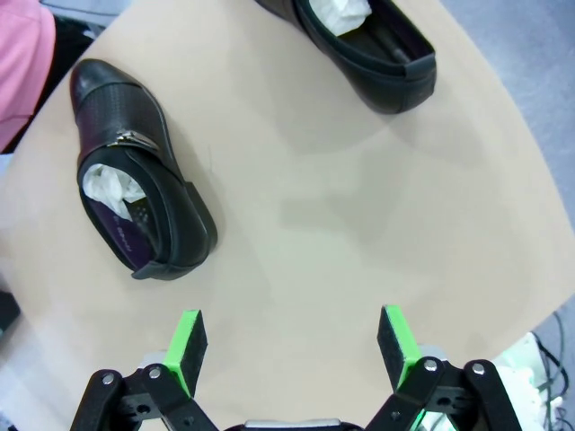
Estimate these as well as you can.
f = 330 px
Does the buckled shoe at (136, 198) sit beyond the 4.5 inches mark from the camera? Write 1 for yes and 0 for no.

1

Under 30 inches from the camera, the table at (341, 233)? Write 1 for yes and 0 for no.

1

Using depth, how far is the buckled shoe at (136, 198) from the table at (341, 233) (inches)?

7.5

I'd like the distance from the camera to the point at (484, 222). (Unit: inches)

11.1

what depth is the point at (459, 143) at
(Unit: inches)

10.9

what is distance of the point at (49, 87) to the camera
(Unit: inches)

20.0

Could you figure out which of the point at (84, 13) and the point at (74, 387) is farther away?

point at (84, 13)

